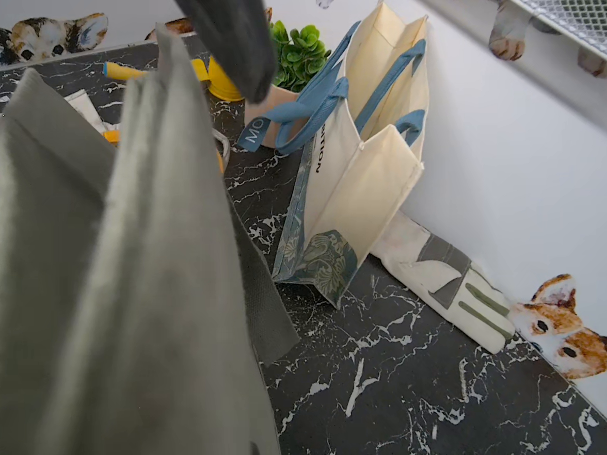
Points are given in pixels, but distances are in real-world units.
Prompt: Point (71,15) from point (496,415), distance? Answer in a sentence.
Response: Point (71,15) and point (496,415) are 97.5 cm apart.

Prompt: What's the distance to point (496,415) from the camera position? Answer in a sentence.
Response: From where the picture was taken, point (496,415) is about 51.6 cm away.

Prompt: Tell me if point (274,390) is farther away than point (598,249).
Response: No

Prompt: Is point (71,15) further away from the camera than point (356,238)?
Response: Yes

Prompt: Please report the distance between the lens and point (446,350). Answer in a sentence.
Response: The camera is separated from point (446,350) by 54.8 cm.

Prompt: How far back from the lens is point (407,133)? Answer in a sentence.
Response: The distance from the camera to point (407,133) is 41.0 cm.

